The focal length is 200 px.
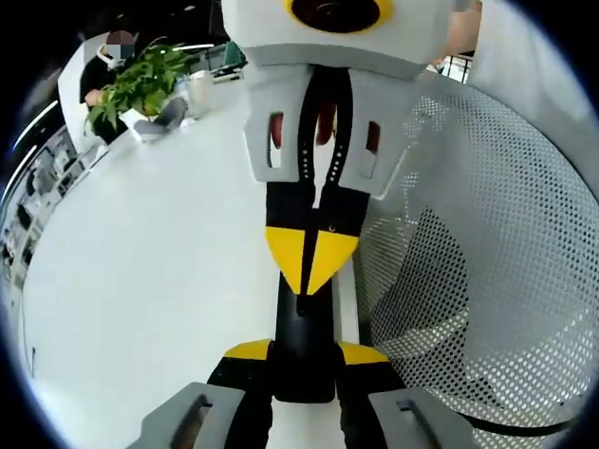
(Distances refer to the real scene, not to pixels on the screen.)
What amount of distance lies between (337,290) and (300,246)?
0.07 metres

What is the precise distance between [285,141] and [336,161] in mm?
24

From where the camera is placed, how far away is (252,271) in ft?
0.52

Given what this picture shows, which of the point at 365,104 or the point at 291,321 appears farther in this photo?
the point at 291,321

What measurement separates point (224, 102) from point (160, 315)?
0.72 metres

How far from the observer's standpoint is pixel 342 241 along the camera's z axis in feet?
0.31

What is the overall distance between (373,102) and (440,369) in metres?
0.18

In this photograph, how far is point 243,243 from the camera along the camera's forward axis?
17.9 cm

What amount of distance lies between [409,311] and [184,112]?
0.68m

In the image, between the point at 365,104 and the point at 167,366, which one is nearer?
the point at 365,104

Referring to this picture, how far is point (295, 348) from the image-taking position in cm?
10.6

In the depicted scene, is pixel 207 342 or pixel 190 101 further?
pixel 190 101

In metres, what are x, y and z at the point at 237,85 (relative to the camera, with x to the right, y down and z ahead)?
(-0.344, -0.770, 0.879)

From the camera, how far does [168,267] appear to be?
16.4 centimetres

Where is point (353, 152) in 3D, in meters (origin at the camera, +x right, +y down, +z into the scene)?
(0.023, -0.032, 0.081)

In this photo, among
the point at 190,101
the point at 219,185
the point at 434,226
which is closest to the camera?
the point at 434,226

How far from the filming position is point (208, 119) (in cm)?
46.2

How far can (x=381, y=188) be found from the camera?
85 millimetres

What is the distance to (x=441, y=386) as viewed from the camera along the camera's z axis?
8.3cm

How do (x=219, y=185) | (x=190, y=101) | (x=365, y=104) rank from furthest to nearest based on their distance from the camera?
(x=190, y=101) > (x=219, y=185) > (x=365, y=104)

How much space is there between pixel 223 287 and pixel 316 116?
13.9 cm

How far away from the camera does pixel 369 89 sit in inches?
2.66

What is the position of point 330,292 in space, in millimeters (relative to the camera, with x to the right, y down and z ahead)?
(21, 47, 131)
